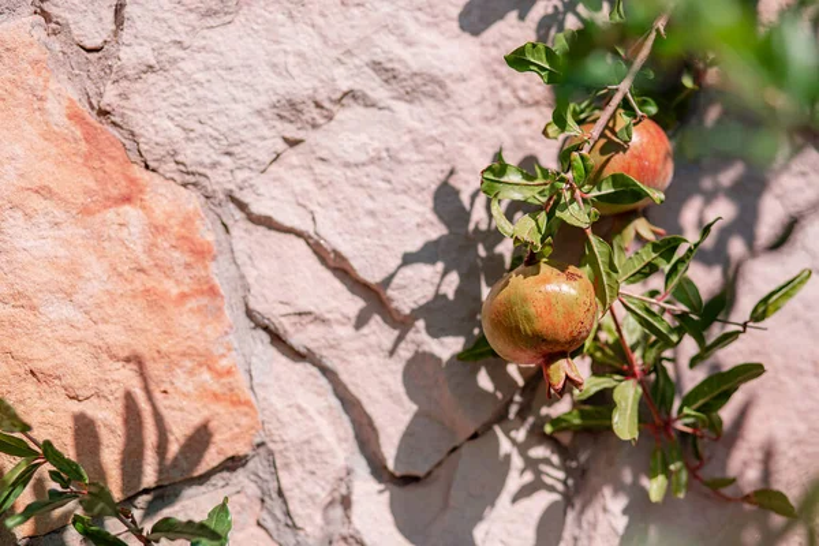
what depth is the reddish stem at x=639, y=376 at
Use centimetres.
85.2 centimetres
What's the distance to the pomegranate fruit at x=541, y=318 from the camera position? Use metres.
0.761 metres
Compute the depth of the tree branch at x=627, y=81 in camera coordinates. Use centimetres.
82.6 centimetres
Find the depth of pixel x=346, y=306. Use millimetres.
863 millimetres
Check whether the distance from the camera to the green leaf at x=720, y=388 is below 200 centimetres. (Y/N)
Y
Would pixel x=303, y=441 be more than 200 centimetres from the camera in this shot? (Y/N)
N
